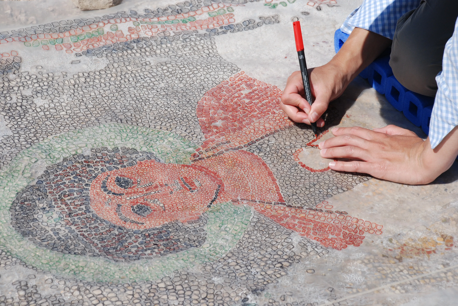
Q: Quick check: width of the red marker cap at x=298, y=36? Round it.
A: 1 cm
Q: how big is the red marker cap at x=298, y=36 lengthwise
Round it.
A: 4 cm
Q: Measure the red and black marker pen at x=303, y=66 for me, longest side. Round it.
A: 14 cm
